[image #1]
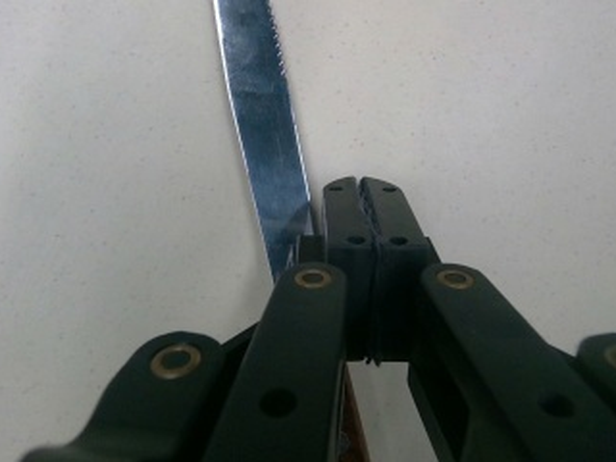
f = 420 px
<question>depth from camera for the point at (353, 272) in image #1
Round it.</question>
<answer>~8 cm</answer>
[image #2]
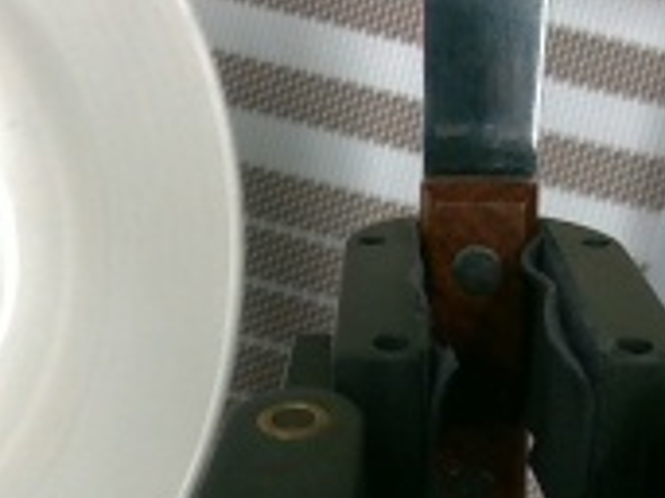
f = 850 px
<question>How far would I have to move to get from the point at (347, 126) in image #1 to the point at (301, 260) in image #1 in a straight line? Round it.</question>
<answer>~5 cm</answer>
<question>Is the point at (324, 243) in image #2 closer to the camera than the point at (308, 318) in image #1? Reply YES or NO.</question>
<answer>NO</answer>
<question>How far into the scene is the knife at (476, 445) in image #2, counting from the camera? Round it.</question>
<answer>~10 cm</answer>
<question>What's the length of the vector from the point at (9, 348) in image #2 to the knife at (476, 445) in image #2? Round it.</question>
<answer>~12 cm</answer>
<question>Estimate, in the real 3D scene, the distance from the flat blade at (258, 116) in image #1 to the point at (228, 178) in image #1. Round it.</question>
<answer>~2 cm</answer>
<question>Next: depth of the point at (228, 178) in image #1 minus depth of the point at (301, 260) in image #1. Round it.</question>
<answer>~3 cm</answer>
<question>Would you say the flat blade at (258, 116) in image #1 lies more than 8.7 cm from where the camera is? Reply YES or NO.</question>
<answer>YES</answer>
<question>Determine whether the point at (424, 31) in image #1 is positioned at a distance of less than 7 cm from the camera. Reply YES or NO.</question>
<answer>NO</answer>
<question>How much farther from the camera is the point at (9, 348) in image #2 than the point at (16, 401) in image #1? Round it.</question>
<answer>9 cm</answer>
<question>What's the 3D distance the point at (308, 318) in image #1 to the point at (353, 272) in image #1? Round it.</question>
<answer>~2 cm</answer>
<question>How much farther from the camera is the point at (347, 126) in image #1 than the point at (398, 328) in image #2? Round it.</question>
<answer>3 cm</answer>
